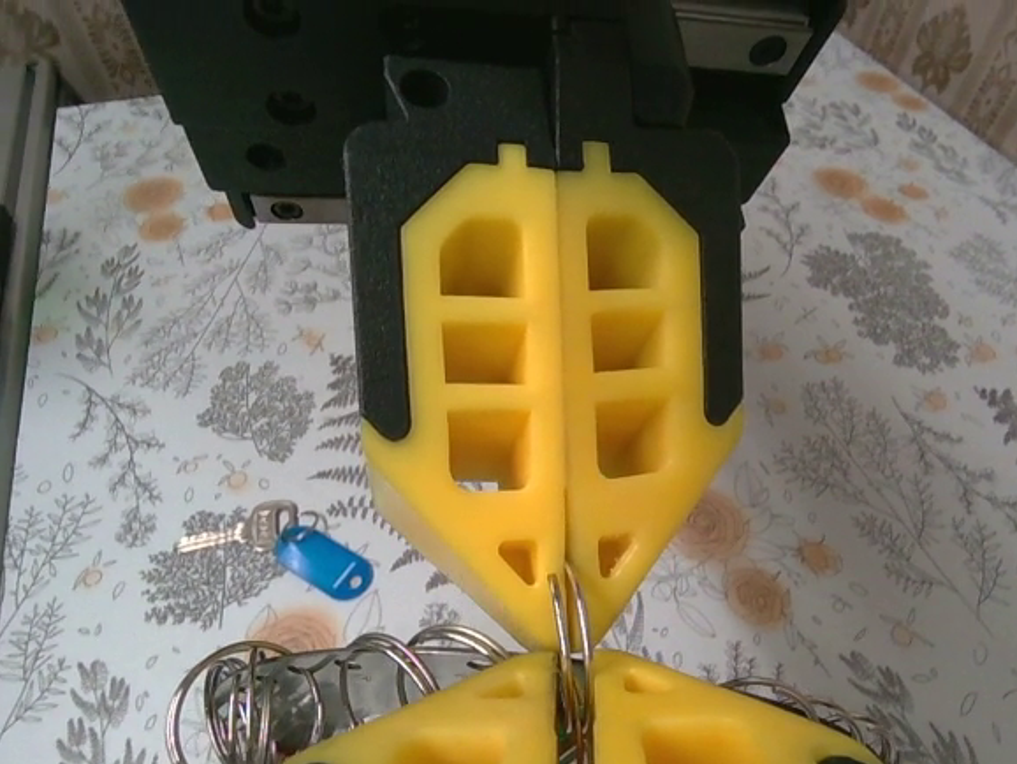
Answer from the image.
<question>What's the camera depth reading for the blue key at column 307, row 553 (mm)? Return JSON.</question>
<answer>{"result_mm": 308}</answer>
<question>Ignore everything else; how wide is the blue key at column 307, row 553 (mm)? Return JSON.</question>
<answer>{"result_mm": 20}</answer>
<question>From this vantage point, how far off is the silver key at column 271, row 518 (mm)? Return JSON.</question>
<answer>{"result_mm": 323}</answer>
